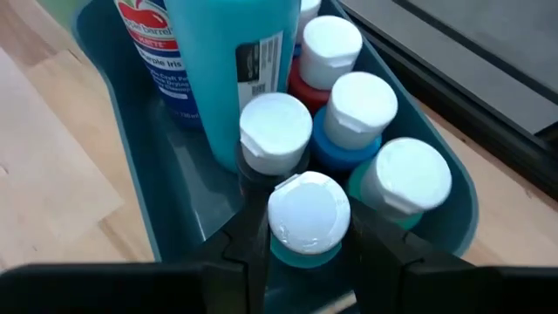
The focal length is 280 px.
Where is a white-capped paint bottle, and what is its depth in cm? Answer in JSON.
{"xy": [307, 209], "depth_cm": 8.4}
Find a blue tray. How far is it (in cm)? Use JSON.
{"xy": [135, 174], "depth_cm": 14.4}
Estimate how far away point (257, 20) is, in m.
0.09
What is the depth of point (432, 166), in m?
0.10
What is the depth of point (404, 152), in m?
0.10
